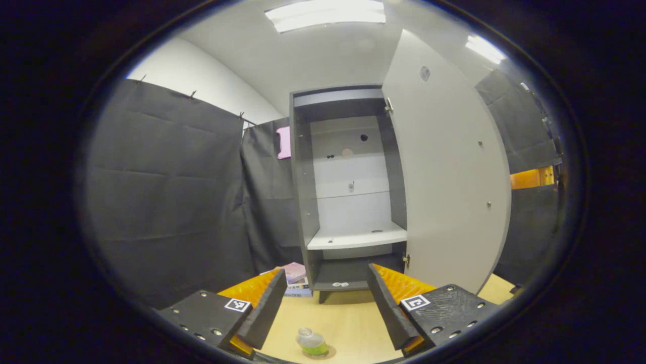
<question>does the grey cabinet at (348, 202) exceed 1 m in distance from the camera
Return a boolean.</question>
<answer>False</answer>
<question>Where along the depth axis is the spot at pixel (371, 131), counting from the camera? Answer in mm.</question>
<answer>About 796 mm.</answer>
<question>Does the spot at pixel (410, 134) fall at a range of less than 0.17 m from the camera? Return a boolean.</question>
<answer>False</answer>
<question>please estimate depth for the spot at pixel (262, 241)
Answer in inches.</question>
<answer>About 42.7 in.</answer>
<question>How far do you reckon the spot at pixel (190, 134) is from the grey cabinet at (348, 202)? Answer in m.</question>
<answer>About 1.150 m.</answer>
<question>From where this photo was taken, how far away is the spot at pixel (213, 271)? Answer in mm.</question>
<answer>About 737 mm.</answer>
